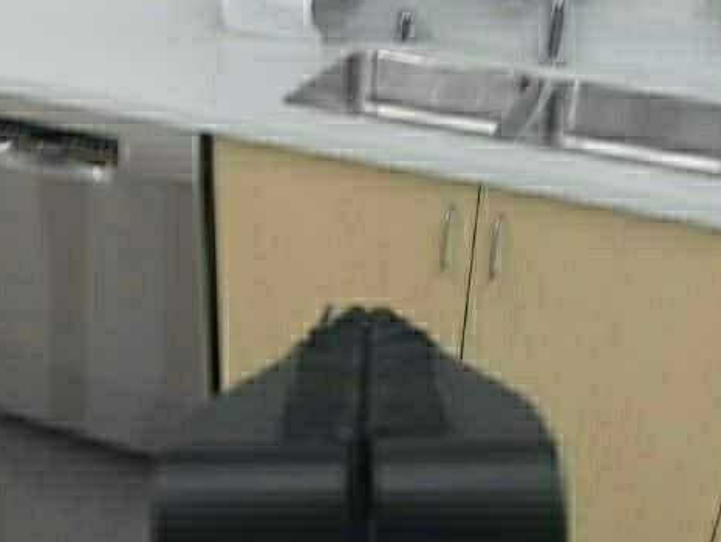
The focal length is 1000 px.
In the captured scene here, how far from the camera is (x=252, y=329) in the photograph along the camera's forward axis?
1.655 metres

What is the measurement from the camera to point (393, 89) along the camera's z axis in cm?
180.4

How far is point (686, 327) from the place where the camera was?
1.350m

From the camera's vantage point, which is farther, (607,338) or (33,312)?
(33,312)

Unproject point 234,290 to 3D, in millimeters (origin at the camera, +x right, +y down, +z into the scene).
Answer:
(-204, 32, 1635)

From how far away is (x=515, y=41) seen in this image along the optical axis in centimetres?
179.6

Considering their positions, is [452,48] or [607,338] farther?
[452,48]

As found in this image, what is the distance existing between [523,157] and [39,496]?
44.32 inches

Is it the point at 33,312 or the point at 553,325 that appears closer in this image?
the point at 553,325

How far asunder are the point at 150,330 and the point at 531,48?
0.836m

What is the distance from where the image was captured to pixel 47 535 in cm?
179.6

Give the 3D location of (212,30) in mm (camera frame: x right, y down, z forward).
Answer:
(-270, -440, 1841)

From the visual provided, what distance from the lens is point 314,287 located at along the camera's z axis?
5.130ft

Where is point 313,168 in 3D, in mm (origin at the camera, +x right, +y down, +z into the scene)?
(-69, -150, 1469)

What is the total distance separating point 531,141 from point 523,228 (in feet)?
0.798

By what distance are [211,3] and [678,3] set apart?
0.893 metres

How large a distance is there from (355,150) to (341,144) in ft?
0.073

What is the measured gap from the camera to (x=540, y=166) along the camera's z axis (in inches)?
52.34

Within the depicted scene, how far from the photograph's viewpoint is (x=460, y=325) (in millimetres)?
1483

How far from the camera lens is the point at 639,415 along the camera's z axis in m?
1.435

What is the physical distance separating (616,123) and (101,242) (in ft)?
2.911
